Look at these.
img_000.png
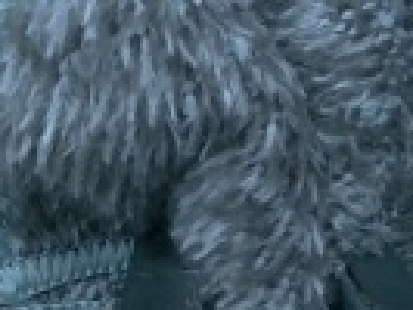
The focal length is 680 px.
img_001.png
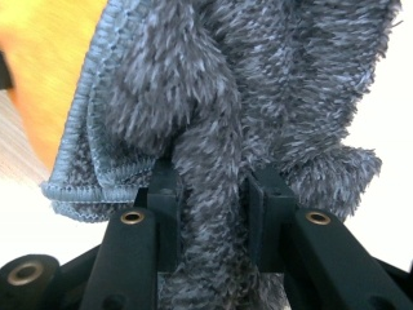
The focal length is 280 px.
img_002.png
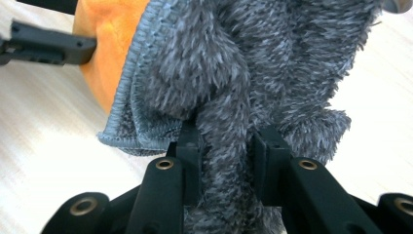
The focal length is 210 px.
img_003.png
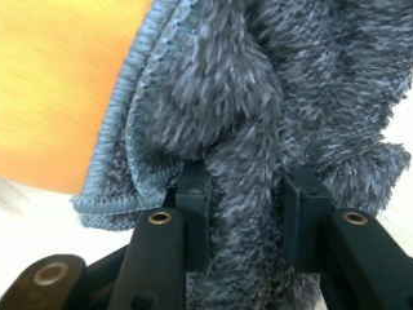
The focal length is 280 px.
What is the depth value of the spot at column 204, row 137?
3.1 in
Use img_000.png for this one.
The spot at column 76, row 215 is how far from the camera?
3.6 in
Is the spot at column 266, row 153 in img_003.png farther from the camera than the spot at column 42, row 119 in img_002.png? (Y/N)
N
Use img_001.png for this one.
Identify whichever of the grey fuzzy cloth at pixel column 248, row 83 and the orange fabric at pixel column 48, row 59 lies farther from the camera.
The orange fabric
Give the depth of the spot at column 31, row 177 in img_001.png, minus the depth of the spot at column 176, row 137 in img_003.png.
3.9 in
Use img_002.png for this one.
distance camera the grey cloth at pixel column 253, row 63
3.2 in
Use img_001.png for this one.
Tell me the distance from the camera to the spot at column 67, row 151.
3.3 in
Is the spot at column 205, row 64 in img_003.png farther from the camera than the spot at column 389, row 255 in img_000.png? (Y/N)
N
